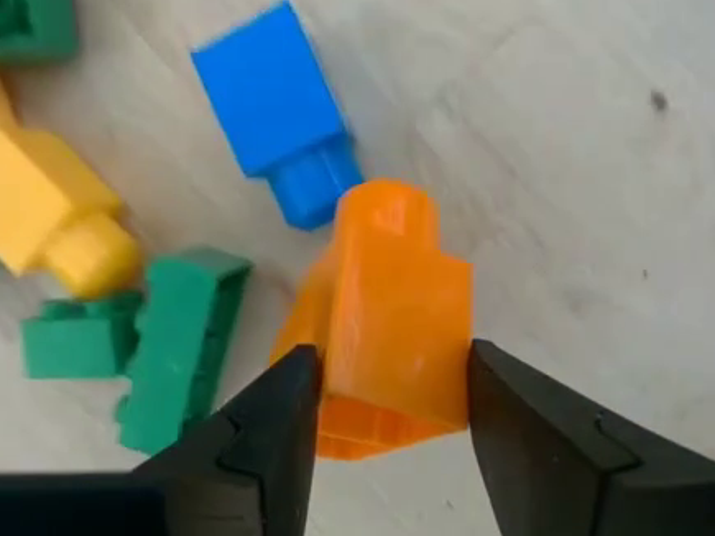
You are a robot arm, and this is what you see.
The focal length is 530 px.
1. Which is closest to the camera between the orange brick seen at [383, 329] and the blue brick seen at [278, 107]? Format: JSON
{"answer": "orange brick"}
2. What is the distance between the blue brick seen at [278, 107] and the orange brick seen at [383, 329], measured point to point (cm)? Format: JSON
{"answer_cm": 8.1}
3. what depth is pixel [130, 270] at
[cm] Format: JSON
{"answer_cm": 18.3}
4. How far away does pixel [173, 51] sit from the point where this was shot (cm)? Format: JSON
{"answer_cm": 18.3}
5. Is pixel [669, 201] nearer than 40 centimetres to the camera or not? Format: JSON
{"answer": true}
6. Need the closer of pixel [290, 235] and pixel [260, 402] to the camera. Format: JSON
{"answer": "pixel [260, 402]"}
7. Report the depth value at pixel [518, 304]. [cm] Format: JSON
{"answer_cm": 18.5}
